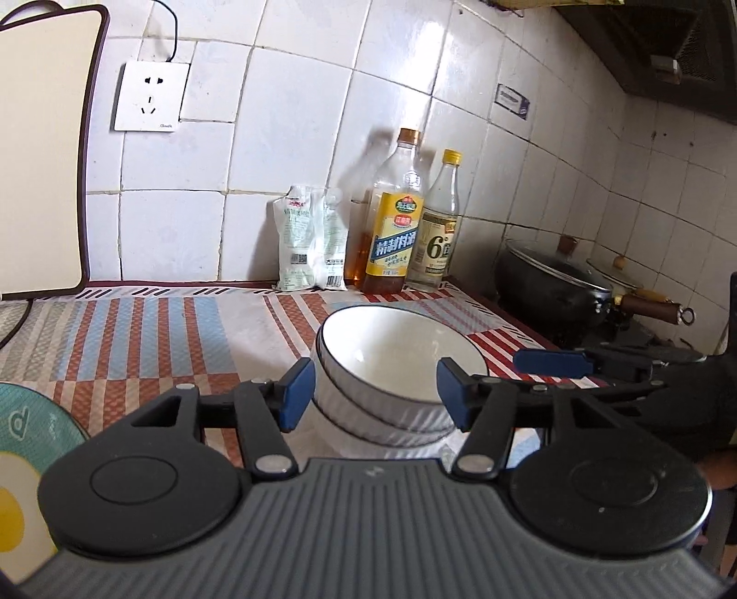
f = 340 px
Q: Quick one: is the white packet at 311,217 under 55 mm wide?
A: Nope
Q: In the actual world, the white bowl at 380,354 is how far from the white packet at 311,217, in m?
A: 0.290 m
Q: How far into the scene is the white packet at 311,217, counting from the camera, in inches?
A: 19.3 in
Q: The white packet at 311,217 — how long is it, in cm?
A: 14.7 cm
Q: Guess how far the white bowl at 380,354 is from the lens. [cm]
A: 26.0 cm
